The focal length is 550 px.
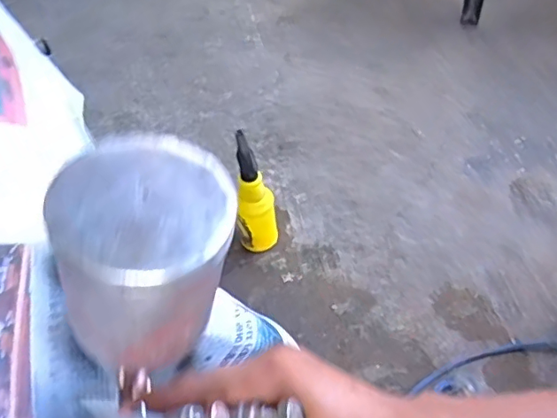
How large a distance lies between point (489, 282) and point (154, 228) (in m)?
0.901

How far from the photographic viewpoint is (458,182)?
3.876 feet

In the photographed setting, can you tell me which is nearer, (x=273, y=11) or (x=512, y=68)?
(x=512, y=68)

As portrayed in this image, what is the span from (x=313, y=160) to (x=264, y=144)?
0.149 m

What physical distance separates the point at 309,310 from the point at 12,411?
59.0cm

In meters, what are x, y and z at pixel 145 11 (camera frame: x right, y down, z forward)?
(-0.463, -0.689, 1.902)

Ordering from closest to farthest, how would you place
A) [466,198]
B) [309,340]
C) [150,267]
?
[150,267] < [309,340] < [466,198]

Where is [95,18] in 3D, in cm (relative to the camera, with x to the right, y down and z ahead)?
(-61.7, -64.3, 184.0)

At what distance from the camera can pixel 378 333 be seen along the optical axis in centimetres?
94.3

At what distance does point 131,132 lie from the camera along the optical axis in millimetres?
1386

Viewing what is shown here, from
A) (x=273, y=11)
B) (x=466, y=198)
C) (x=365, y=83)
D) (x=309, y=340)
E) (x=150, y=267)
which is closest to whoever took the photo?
(x=150, y=267)

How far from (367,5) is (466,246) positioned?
1.066 meters

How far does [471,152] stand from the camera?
4.061 feet

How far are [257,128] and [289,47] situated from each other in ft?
1.279

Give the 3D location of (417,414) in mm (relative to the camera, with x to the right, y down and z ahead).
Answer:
(69, 103, 271)

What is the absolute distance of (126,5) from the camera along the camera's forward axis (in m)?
1.907

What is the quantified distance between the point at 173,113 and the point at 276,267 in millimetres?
595

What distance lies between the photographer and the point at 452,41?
159.9cm

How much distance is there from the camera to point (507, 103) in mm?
1363

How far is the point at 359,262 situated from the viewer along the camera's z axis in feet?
3.422

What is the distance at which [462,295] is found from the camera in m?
0.976

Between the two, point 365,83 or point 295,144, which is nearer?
point 295,144

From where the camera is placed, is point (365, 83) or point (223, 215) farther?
point (365, 83)
